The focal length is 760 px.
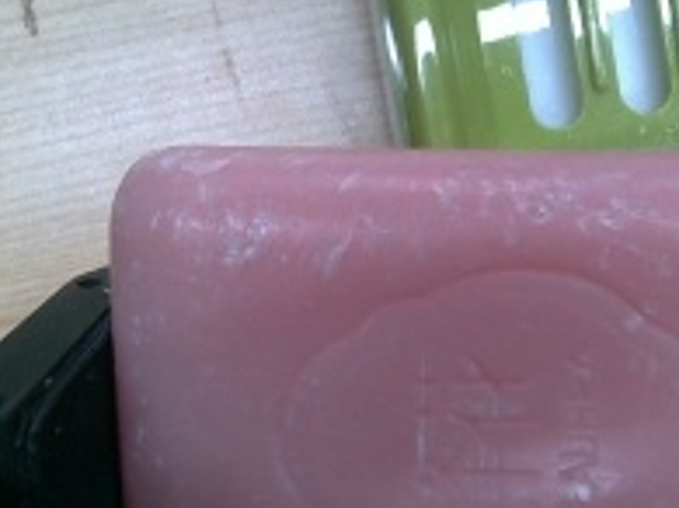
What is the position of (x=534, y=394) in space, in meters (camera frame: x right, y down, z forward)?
(0.019, 0.013, 0.070)

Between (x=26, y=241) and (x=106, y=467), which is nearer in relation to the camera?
(x=106, y=467)

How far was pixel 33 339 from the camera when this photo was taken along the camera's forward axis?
0.080m

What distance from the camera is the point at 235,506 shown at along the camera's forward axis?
0.247ft

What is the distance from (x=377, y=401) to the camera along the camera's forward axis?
7.2 centimetres

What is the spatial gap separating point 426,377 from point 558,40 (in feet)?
0.313

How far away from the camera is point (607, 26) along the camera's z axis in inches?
5.61

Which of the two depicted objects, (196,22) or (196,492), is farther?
(196,22)

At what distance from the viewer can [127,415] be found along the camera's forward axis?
0.077 m

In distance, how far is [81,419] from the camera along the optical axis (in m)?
0.076

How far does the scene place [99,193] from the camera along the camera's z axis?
152mm

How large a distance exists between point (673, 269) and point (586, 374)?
0.49 inches

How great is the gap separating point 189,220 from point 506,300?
3.0cm

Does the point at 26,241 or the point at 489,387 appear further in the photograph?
the point at 26,241

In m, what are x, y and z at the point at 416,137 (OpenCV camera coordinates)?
(0.012, -0.018, 0.116)

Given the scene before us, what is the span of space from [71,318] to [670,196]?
0.207ft

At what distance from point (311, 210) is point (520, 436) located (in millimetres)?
29

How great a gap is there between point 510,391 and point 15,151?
119 mm

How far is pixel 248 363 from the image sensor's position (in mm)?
72

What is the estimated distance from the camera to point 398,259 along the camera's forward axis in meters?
0.069

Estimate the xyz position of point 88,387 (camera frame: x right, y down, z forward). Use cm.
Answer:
(-2.5, 1.3, 7.7)
